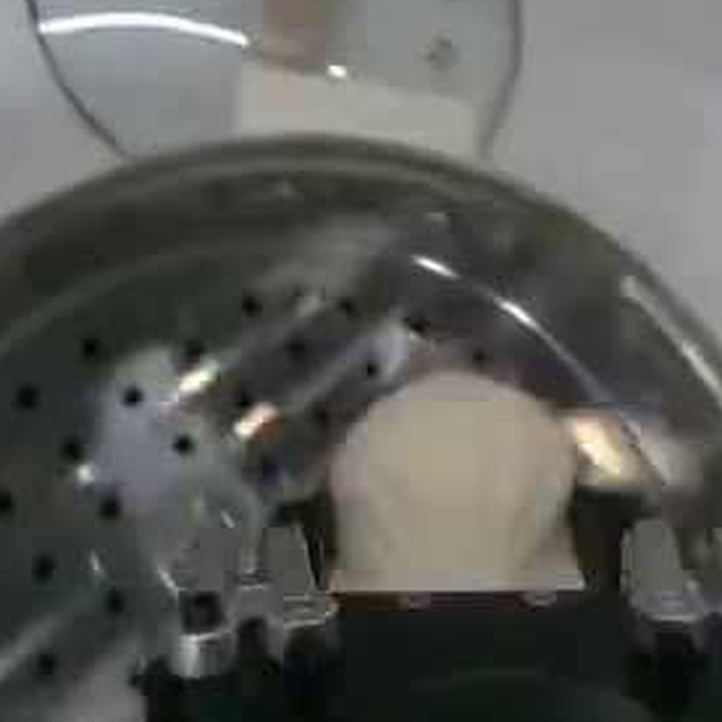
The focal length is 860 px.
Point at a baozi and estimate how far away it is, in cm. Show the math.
Position in the image: (455, 492)
Endpoints: (329, 480), (573, 480)
Size in the image = 573 - 329 = 244 px
Physical size ≈ 5.7 cm
Depth = focal length · physical size / size in the image = 860 · 5.7 / 244 = 20.1 cm
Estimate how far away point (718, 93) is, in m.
0.568
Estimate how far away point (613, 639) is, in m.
0.124
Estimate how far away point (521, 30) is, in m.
0.542
